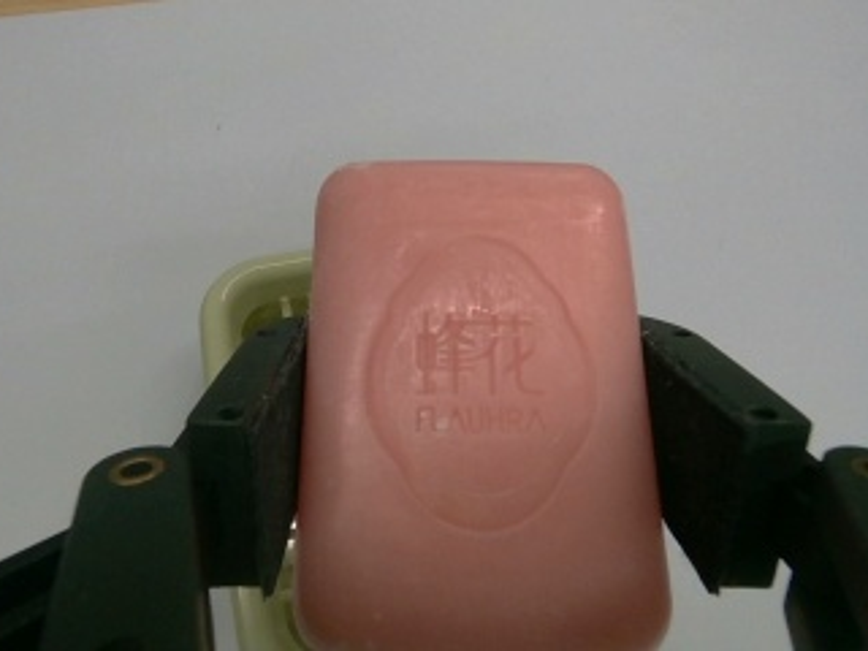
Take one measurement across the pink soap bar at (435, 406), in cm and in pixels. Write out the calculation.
Physical size ≈ 4.6 cm
Edge pixels: (307, 406), (644, 406)
Apparent size = 644 − 307 = 337 px
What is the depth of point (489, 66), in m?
0.276
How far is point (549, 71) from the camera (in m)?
0.278
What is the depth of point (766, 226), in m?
0.244
